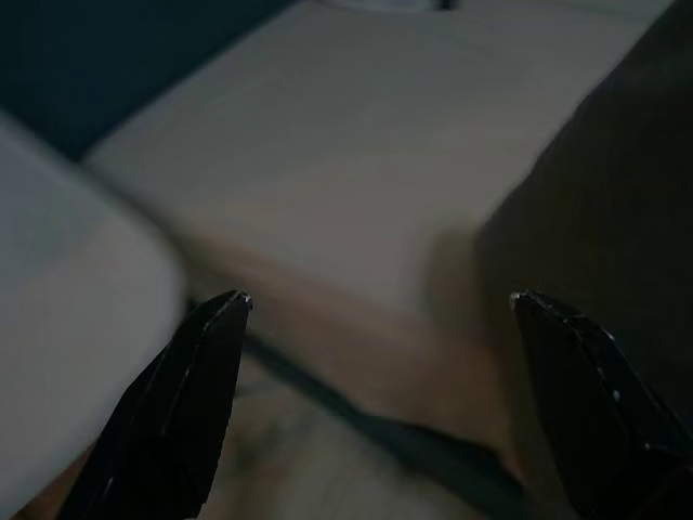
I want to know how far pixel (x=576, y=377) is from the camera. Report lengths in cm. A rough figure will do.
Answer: 8
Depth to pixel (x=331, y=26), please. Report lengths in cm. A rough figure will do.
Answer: 93
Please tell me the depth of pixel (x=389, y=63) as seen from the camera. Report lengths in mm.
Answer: 799
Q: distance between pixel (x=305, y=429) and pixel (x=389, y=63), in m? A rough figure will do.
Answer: 0.65
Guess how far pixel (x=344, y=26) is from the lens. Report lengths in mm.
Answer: 928
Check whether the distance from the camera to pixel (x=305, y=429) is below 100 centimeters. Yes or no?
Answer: Yes
